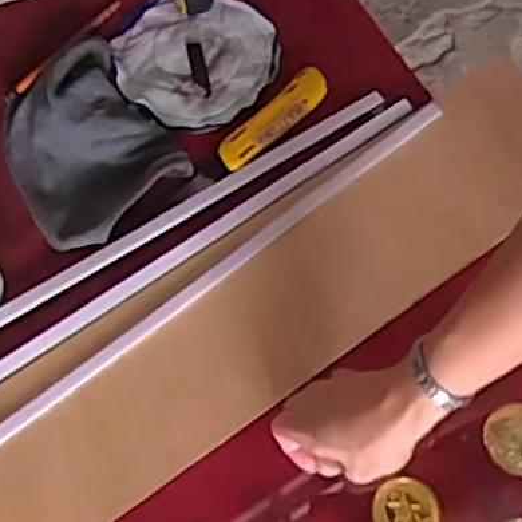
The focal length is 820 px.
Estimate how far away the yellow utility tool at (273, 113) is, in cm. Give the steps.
Opposite edges: (223, 164), (323, 75)
Real size parallel to the image plane: about 12.5 cm
Apparent size = sqrt((323 - 223)^2 + (164 - 75)^2) = 134 px
Depth = focal length * real size / apparent size = 820 * 12.5 / 134 = 76.5 cm
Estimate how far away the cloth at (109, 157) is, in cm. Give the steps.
Opposite edges: (9, 101), (110, 236)
Real size parallel to the image plane: about 15.4 cm
Apparent size = sqrt((110 - 9)^2 + (236 - 101)^2) = 169 px
Depth = focal length * real size / apparent size = 820 * 15.4 / 169 = 74.7 cm
